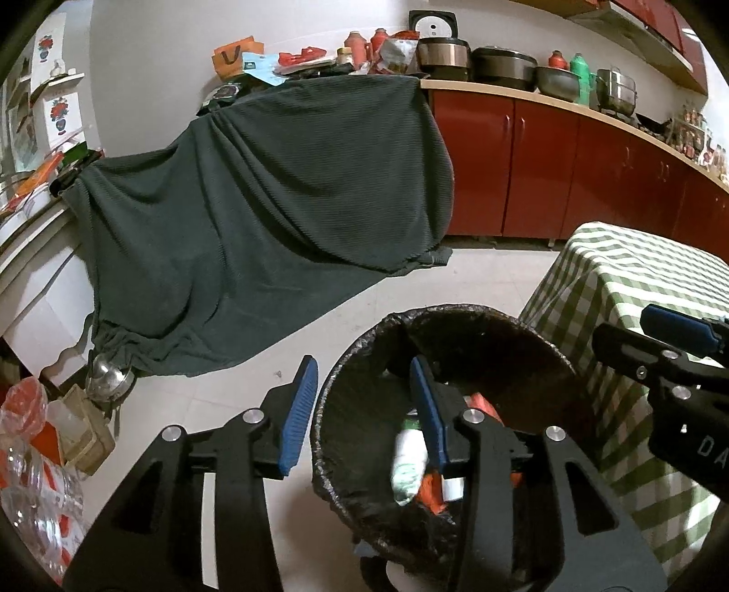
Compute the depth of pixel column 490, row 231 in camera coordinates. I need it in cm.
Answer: 120.6 cm
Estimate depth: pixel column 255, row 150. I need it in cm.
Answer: 100.3 cm
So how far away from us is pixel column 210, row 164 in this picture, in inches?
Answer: 39.7 in
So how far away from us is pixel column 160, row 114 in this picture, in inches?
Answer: 50.6 in
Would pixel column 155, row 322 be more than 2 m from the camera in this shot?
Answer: no
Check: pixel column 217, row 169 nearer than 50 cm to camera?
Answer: no
